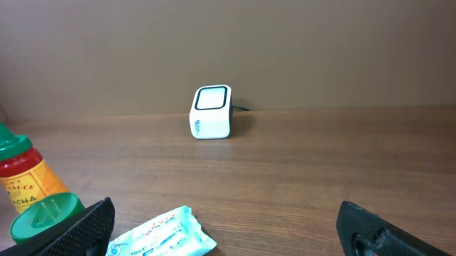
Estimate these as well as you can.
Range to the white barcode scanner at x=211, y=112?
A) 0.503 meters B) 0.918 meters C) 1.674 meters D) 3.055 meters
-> A)
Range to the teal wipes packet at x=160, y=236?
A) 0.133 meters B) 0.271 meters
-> B)
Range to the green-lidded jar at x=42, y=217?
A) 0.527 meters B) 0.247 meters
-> B)
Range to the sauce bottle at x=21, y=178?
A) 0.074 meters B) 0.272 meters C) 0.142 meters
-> B)
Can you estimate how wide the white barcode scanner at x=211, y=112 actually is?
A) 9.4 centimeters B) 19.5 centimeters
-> A)
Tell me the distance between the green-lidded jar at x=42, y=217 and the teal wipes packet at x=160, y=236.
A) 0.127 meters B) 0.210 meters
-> A)
